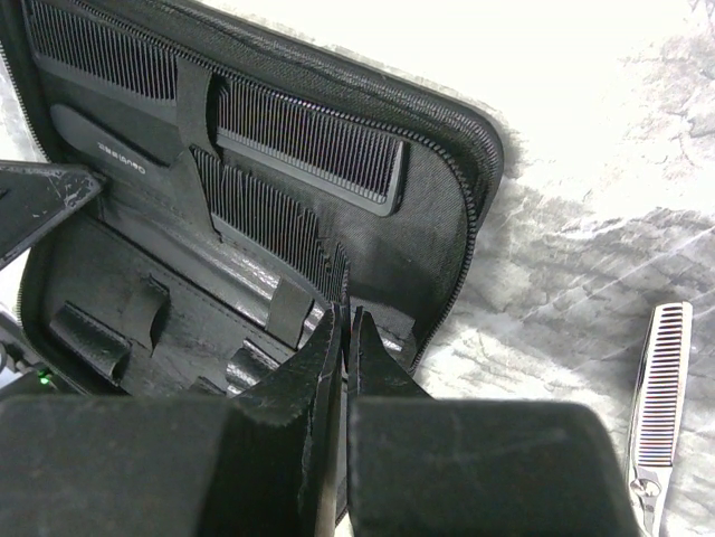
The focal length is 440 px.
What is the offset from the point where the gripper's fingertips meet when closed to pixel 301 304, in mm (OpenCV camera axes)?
(-22, -2, 37)

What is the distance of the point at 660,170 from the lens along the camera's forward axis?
107 mm

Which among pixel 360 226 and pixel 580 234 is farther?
pixel 360 226

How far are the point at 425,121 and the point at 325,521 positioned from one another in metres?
0.10

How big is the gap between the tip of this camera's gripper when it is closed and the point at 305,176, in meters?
0.05

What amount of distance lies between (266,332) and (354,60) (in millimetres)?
123

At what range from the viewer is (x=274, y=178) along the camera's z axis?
0.16 meters

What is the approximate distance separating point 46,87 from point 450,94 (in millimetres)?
194

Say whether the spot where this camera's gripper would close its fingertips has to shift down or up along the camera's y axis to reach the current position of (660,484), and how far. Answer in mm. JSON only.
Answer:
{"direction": "down", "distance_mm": 55}

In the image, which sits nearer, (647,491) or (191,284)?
(647,491)

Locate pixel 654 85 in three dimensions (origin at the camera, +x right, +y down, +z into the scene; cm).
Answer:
(6.6, -4.2, 10.0)

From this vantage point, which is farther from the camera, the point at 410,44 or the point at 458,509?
the point at 410,44

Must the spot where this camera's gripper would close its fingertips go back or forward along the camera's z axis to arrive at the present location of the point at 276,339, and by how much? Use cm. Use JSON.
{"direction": "forward", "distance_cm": 5.1}

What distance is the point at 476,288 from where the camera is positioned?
0.15 metres

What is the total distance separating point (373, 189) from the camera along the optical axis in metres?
0.14

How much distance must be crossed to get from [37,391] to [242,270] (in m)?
0.32

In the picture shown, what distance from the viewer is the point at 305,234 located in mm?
167

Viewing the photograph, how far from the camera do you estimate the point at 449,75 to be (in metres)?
0.12

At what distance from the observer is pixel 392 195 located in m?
0.14

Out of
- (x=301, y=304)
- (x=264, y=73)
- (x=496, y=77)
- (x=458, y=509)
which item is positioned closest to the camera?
(x=458, y=509)

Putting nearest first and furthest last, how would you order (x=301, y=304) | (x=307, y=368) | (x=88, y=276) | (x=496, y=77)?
(x=307, y=368)
(x=496, y=77)
(x=301, y=304)
(x=88, y=276)

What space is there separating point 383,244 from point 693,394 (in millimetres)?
104

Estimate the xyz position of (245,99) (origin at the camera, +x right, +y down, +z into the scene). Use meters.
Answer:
(-0.041, -0.057, 0.149)

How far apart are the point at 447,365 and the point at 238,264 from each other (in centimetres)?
9.9

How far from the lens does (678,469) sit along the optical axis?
5.58 inches

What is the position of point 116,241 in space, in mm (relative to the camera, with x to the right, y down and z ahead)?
(-130, -13, 228)

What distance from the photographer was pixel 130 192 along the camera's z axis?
0.686ft
